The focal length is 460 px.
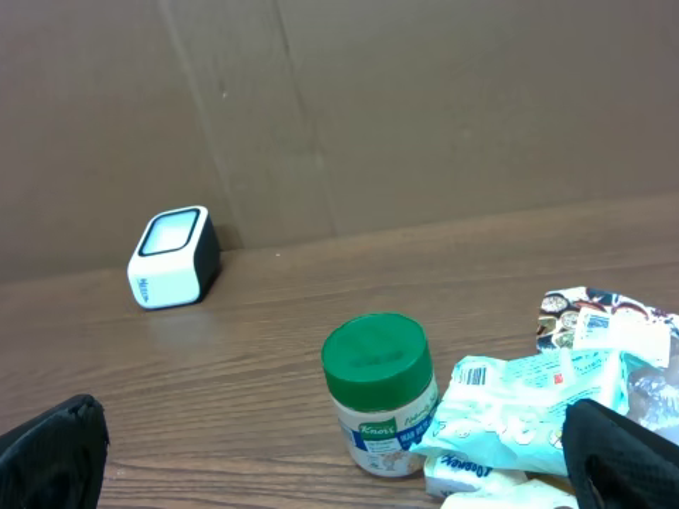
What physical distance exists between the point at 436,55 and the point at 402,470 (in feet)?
1.460

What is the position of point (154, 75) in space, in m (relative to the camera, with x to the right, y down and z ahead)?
(-0.244, -0.237, 0.607)

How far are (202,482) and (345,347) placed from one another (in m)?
0.147

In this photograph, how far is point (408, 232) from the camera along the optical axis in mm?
613

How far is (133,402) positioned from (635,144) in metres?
0.607

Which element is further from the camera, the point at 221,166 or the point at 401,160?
the point at 221,166

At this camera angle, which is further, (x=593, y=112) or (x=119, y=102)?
(x=119, y=102)

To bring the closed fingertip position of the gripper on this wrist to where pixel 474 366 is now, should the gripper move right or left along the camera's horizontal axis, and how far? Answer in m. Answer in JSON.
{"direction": "right", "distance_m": 0.085}

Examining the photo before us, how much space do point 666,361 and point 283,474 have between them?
243 mm

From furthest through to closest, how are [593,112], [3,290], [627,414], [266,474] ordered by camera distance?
[3,290] > [593,112] > [266,474] > [627,414]

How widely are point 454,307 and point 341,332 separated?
17.8 cm

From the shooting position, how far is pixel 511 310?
16.15 inches

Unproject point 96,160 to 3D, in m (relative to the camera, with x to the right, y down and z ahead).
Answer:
(-0.364, -0.141, 0.689)

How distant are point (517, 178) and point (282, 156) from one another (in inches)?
12.14

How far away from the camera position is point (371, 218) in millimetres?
641

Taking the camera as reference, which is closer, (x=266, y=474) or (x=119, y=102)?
(x=266, y=474)

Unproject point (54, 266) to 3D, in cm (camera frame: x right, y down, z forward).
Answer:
(-50.4, 2.1, 81.3)

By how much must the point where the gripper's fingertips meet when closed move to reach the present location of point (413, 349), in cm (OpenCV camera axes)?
(4.2, 2.1, 17.1)

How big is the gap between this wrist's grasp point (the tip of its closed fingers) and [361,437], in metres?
0.192

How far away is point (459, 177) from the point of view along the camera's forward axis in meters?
0.589

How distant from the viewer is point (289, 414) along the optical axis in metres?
0.359

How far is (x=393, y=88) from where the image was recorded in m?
0.554

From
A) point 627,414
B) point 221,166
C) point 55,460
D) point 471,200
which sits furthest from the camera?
point 221,166

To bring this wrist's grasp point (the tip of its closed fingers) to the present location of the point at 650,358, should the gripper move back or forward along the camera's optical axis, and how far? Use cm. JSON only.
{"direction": "forward", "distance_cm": 15.2}

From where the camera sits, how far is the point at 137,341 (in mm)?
520

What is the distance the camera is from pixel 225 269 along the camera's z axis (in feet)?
2.116

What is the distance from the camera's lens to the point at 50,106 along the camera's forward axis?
2.174 ft
